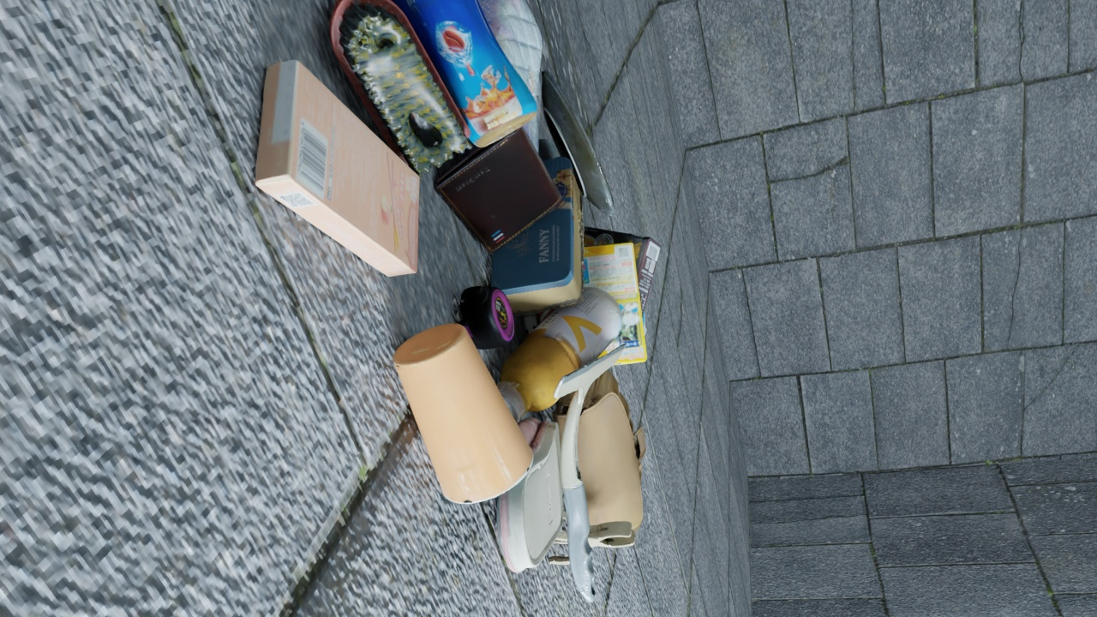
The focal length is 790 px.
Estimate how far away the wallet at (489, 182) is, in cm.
74.8
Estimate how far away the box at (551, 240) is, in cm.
82.7
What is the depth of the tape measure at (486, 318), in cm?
72.1
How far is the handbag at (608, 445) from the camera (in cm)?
92.4
